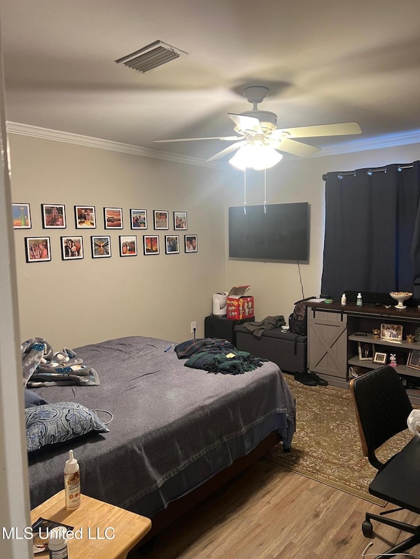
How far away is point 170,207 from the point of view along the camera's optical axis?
526 centimetres

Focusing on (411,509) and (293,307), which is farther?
(293,307)

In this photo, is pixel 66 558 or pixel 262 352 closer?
pixel 66 558

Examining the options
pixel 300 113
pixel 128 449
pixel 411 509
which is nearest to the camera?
pixel 411 509

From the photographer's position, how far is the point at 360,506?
2590 mm

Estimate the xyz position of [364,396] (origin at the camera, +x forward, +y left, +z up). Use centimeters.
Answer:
(215, -79, -60)

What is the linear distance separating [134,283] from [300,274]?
2093 mm

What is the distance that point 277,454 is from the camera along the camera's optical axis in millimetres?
3242

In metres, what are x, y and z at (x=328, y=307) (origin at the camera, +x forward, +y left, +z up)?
(4.61, -1.29, -0.31)

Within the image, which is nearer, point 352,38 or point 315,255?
point 352,38

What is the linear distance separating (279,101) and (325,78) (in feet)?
1.80

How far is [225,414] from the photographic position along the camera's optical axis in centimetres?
263

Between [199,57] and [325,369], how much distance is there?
3509 mm

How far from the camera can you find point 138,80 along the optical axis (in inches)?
108

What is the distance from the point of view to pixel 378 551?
7.29 ft

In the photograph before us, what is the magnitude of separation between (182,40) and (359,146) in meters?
3.14

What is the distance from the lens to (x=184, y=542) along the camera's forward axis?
7.63ft

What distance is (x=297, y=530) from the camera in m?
2.39

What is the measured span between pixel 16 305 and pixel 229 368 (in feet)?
8.49

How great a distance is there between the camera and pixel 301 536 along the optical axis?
7.68ft

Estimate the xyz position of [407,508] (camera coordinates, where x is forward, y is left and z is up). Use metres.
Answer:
(1.74, -0.81, -0.94)

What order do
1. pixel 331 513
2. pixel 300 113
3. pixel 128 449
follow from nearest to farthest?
pixel 128 449 < pixel 331 513 < pixel 300 113

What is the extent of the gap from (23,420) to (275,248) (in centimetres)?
508
